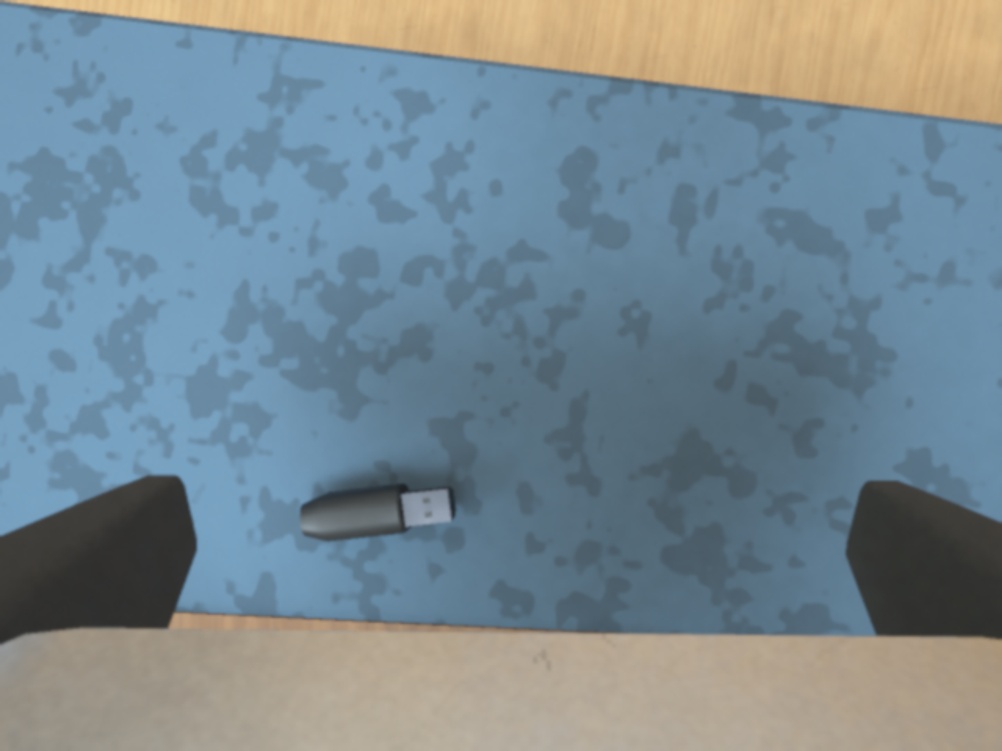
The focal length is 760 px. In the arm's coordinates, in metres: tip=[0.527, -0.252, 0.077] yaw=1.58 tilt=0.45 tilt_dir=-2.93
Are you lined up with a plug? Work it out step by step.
Plug: at (374, 512)
Where the gripper would land: (545, 453)
Error right in the image ≈ -0.041 m
Error up in the image ≈ -0.014 m
Image right, in the arm's axes = (cos(yaw), sin(yaw)) = (cos(1.58), sin(1.58)) = (-0.009, 1.000)
Image up, in the arm's axes = (-sin(yaw), cos(yaw)) = (-1.000, -0.009)
Move = error right · image right + error up · image up = -0.041 · (-0.009, 1.000) + (-0.014) · (-1.000, -0.009) = (0.014, -0.041) m
New position = tip + move = (0.527, -0.252) + (0.014, -0.041) = (0.541, -0.293) m
Distance to move = √(0.014² + (-0.041)²) = 0.043 m
Lined up (within 0.02 m)? 0.043 ≥ 0.02, so no
